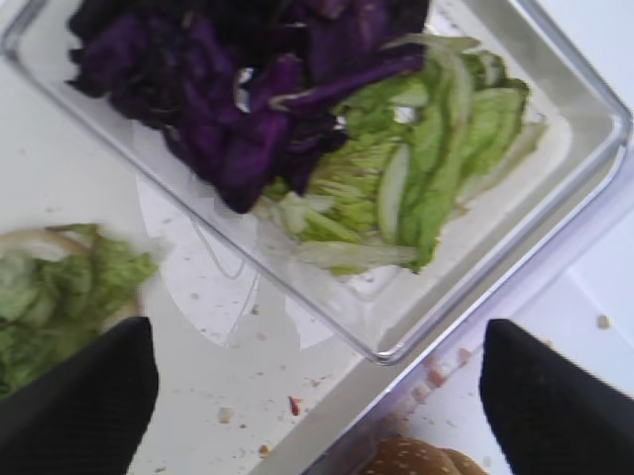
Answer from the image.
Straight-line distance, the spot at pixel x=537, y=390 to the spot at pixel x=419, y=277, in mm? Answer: 151 millimetres
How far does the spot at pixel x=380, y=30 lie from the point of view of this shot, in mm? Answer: 193 millimetres
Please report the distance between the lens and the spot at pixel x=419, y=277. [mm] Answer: 244 millimetres
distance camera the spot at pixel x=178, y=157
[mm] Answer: 201 millimetres
